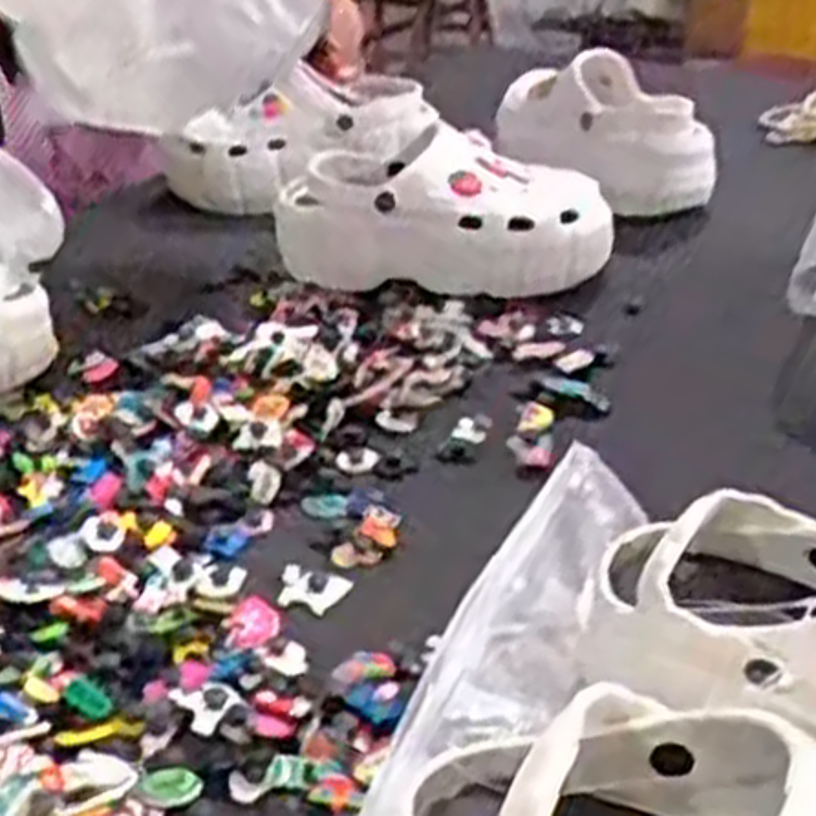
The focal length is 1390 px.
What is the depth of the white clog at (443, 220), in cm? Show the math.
Endpoints: (274, 203), (613, 218)
Real span ≈ 26.9 cm
Apparent span = √((613 - 274)² + (218 - 203)²) = 339 px
Distance = focal length · real span / apparent span = 1390 · 26.9 / 339 = 110.3 cm
